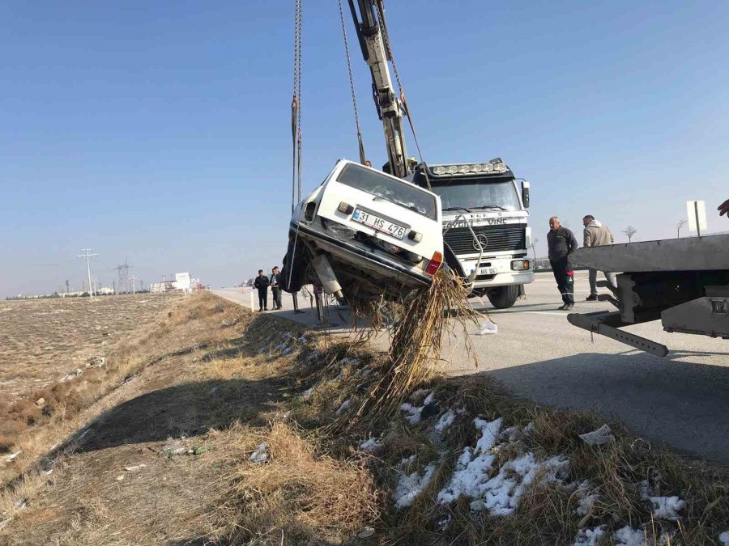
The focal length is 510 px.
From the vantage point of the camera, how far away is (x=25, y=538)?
439 centimetres

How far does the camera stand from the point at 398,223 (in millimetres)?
5121

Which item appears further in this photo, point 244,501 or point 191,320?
point 191,320

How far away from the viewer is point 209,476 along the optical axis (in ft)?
16.1

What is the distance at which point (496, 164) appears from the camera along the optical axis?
38.1 feet

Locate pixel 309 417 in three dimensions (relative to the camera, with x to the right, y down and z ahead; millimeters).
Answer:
(-638, 1667, 5855)

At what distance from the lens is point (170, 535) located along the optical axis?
13.0 feet

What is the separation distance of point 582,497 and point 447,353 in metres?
4.45

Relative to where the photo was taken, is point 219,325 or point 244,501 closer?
point 244,501

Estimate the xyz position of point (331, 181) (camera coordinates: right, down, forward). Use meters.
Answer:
(-0.34, -0.96, 5.32)

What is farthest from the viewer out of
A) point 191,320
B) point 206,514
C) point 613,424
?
point 191,320

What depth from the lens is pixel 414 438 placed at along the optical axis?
4316 millimetres

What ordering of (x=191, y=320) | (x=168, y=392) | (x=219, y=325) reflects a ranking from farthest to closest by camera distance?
(x=191, y=320) → (x=219, y=325) → (x=168, y=392)

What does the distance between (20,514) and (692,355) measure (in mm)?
7246

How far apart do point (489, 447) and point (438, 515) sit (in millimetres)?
621

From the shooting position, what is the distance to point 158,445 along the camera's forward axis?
19.9 feet

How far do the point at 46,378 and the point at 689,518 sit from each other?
20782 mm

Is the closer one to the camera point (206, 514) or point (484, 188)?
point (206, 514)

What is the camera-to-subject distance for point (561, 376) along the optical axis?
5.34 meters

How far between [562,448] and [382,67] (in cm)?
934

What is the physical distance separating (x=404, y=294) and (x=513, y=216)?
20.6ft

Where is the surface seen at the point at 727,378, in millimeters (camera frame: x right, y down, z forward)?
(3357, 980, 4707)

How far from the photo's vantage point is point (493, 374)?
570 centimetres
